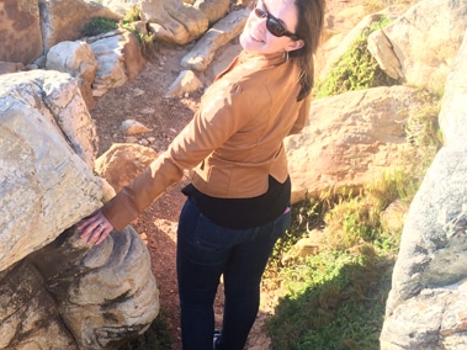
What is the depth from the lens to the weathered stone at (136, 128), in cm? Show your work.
Edge pixels: (120, 129), (151, 129)
Real span across the view ≈ 38.9 cm
Span in the image = 151 - 120 = 31 px
Focal length ≈ 660 px
Depth = focal length · real span / span in the image = 660 · 38.9 / 31 = 828.2 cm
